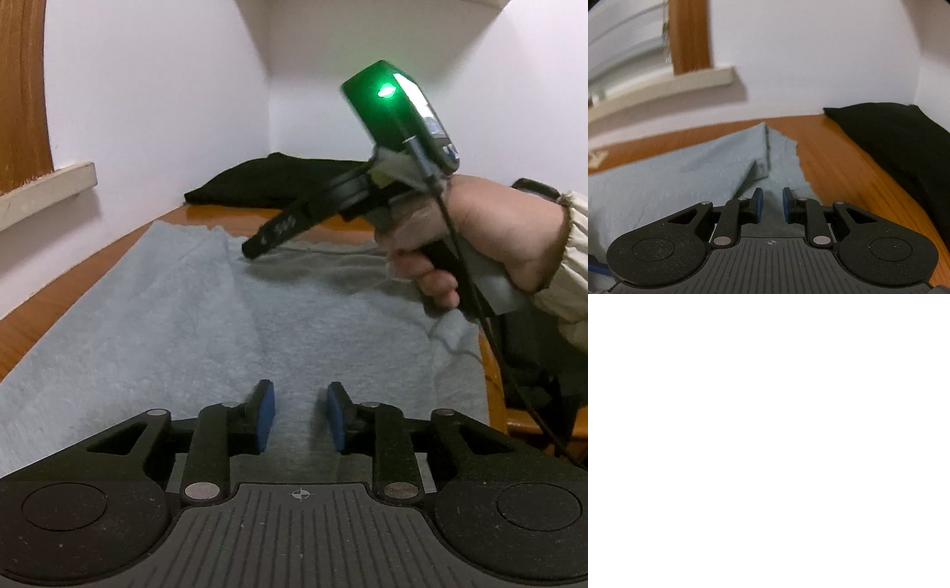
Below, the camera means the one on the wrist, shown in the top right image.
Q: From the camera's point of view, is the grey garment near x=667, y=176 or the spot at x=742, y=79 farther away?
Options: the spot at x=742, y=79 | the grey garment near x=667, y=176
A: the spot at x=742, y=79
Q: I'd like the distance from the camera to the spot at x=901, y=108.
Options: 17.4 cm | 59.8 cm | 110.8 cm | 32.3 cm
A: 32.3 cm
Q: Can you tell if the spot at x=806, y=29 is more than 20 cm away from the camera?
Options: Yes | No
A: Yes
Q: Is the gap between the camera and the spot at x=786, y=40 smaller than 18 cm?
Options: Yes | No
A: No
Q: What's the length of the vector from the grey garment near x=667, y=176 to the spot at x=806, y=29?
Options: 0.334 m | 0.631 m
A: 0.334 m
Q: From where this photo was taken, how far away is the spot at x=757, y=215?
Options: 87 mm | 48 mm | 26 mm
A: 87 mm
